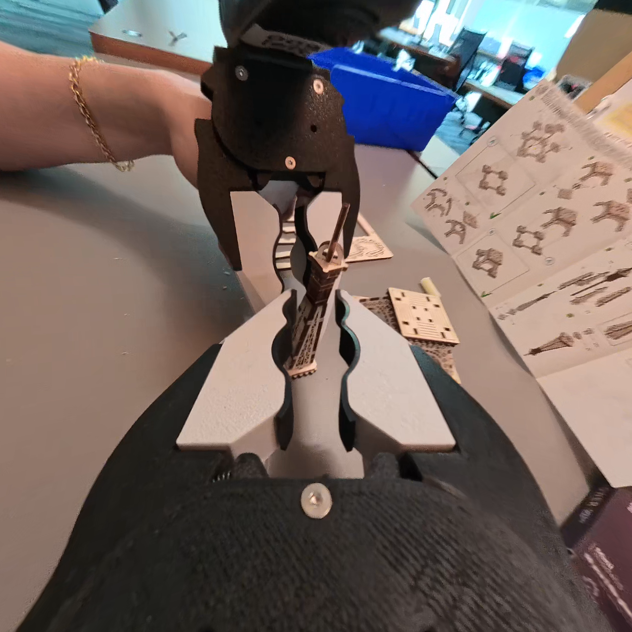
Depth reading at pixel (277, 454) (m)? The camera is separated from pixel (277, 454) by 0.154 m.
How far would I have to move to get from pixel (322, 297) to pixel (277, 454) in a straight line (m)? Pixel (322, 297) and pixel (277, 454) sit about 0.095 m from each other.
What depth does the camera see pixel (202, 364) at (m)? The camera's distance to pixel (202, 364) comes out to 0.085 m.
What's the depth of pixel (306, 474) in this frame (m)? From the viewpoint of this photo, pixel (306, 474) is 0.151 m away.
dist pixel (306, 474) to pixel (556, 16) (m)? Pixel (306, 474) and pixel (556, 16) are 6.756 m apart.
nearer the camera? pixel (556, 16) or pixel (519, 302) Looking at pixel (556, 16) and pixel (519, 302), what sits nearer the lens is pixel (519, 302).
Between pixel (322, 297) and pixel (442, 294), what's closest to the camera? Of pixel (442, 294) and pixel (322, 297), the one nearer the lens is pixel (322, 297).
